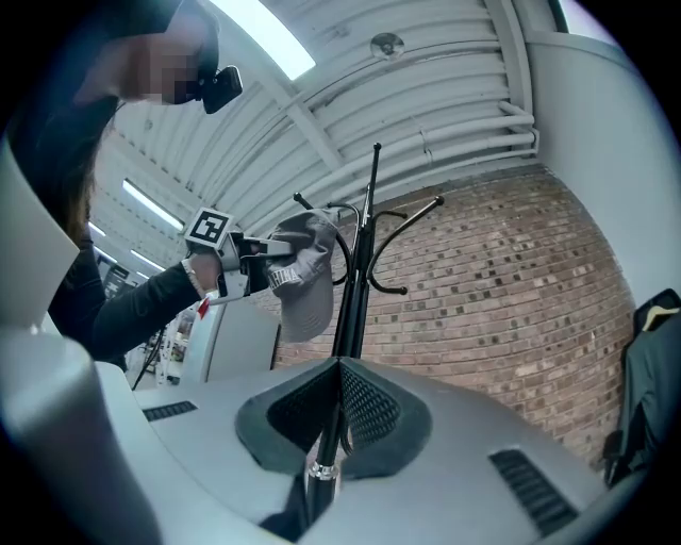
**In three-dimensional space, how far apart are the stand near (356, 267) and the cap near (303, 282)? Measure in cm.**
They're about 13.4 centimetres apart.

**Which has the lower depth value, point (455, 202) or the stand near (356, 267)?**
It looks like the stand near (356, 267) is nearer.

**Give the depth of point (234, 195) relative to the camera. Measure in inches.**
Looks like 70.0 inches.

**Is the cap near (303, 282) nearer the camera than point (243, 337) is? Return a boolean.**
true

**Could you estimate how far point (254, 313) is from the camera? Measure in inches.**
43.8 inches or so.

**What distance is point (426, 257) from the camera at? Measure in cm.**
Roughly 96.1 centimetres.

